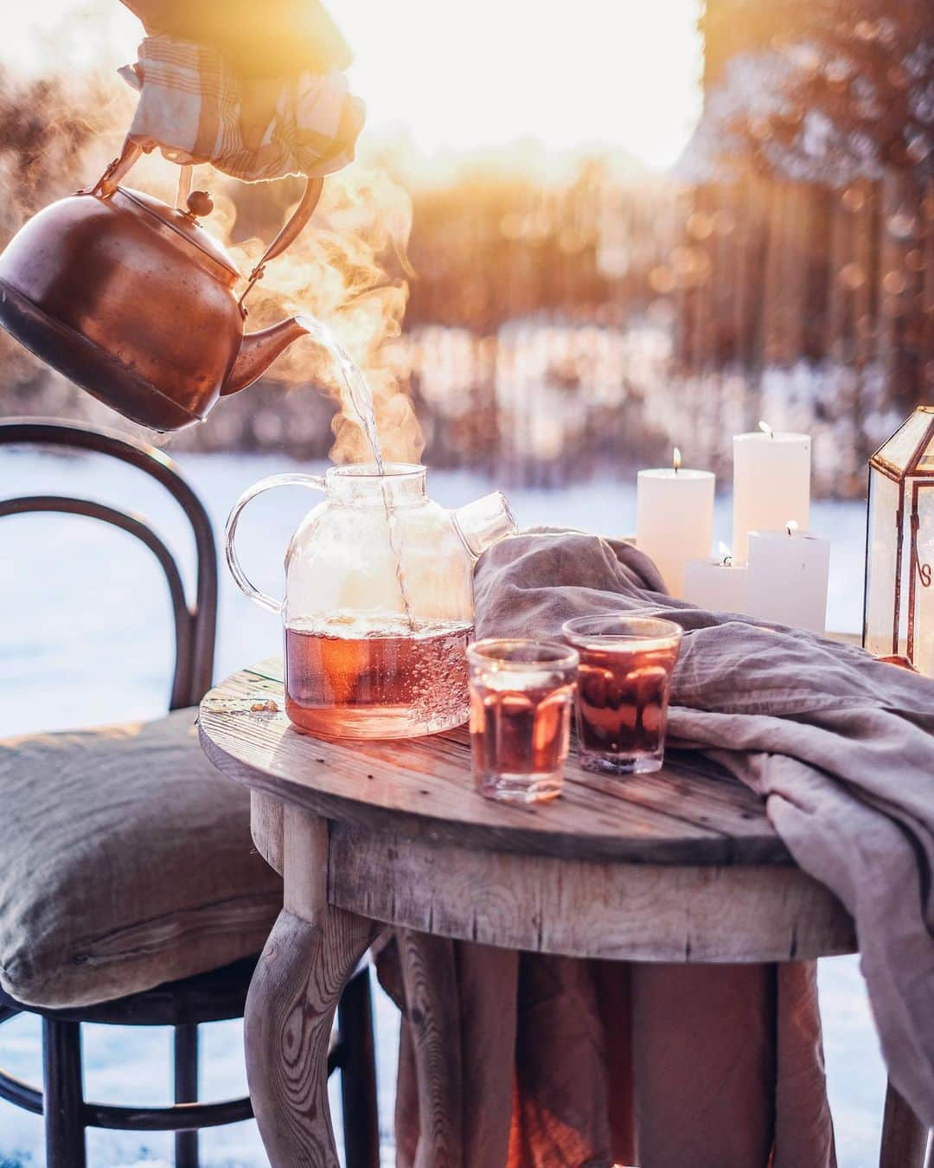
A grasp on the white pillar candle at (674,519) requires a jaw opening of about 0.06 metres.
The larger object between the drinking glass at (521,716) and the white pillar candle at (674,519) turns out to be the white pillar candle.
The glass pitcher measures 0.14 metres across.
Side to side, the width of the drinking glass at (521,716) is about 0.05 metres.
